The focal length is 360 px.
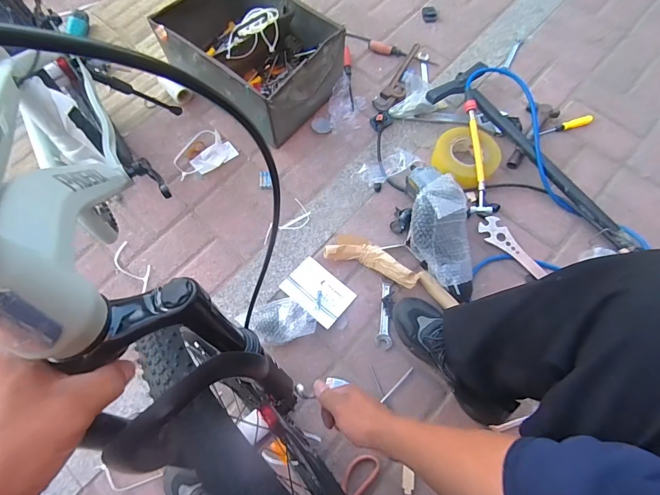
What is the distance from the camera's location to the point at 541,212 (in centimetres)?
85.5

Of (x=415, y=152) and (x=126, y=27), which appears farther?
(x=126, y=27)

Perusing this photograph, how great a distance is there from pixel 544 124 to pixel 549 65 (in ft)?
0.573

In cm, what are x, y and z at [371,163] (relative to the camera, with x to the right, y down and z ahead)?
(10.3, -21.1, 92.3)

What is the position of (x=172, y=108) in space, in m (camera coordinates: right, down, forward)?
(-0.414, -0.365, 0.935)

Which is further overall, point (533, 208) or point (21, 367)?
point (533, 208)

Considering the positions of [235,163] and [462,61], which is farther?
[462,61]

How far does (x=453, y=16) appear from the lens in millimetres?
1066

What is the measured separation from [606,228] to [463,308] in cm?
47.2

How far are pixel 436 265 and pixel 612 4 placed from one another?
3.120ft

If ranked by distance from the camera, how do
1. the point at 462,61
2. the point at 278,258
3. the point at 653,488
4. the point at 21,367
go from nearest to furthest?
the point at 21,367
the point at 653,488
the point at 278,258
the point at 462,61

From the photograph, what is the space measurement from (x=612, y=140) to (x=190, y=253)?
1051 millimetres

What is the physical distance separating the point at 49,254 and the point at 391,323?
0.661 metres

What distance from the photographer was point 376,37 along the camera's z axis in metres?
1.057

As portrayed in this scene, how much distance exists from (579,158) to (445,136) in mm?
362

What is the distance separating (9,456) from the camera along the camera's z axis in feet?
0.617

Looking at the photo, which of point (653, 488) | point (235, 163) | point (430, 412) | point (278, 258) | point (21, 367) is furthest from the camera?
point (235, 163)

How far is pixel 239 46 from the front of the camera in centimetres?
86.7

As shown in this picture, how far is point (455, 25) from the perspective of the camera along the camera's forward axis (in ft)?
3.489

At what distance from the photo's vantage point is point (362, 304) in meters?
0.799

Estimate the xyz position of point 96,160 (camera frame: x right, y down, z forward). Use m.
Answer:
(-0.373, -0.139, 0.561)

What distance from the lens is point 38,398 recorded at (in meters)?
0.207

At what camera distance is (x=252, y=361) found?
363mm
